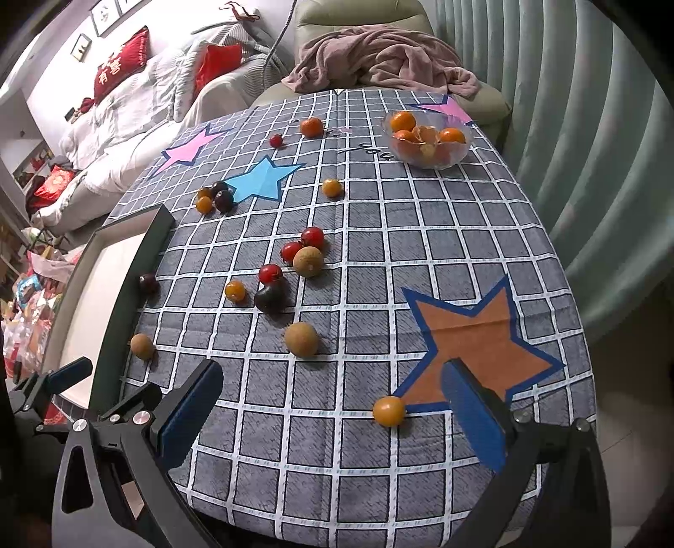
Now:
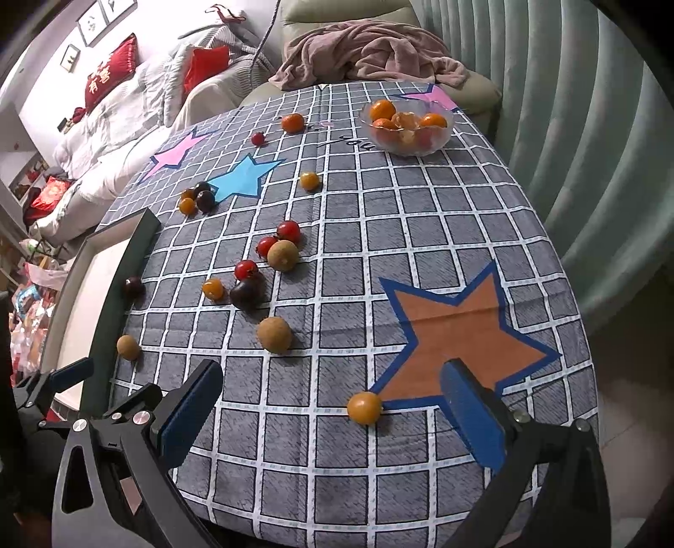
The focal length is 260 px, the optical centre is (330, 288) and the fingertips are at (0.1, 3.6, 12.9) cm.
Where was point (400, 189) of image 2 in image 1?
[420, 202]
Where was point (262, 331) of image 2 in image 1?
[290, 336]
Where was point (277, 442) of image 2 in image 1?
[302, 444]
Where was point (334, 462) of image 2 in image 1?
[358, 463]
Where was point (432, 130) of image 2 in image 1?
[452, 145]
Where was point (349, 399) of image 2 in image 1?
[374, 403]
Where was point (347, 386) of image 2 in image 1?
[371, 390]
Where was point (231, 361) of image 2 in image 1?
[254, 363]
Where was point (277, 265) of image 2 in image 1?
[302, 271]
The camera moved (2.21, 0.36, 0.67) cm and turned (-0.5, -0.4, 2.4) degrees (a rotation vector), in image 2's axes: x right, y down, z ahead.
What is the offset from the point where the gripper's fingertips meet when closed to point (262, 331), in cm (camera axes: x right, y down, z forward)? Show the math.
Same point in image 1: (290, 336)
Lens distortion: small
With the camera's turn undone = (290, 336) rotated by (0.5, 0.4, -2.4) degrees = (294, 335)
Shift in x = 294 - 262 = 32 px
Pixels from centre = 294 - 330 = -36 px
Depth = (focal length × move right - pixels from centre × move ahead) / shift = (260 × 2.21 - (-36) × 0.67) / 32 = (574.6 - (-24.12)) / 32 = 598.72 / 32 = 18.7 cm
Right of the camera ≈ -5.1 cm
Down from the camera ≈ 3.2 cm
Offset = (right, down, depth) - fingertips = (-5.1, 3.2, 18.7) - (0.1, 3.6, 12.9) = (-5.2, -0.4, 5.8) cm
Is that point where the fingertips would close? no
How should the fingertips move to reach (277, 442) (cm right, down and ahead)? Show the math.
Same point in image 1: (302, 444)
Lens distortion: too large to triangulate
Estimated depth ≈ 15.3 cm
Right of the camera ≈ -3.7 cm
Down from the camera ≈ 10.6 cm
Offset = (right, down, depth) - fingertips = (-3.7, 10.6, 15.3) - (0.1, 3.6, 12.9) = (-3.8, 7.0, 2.4) cm
Is that point where the fingertips would close? no
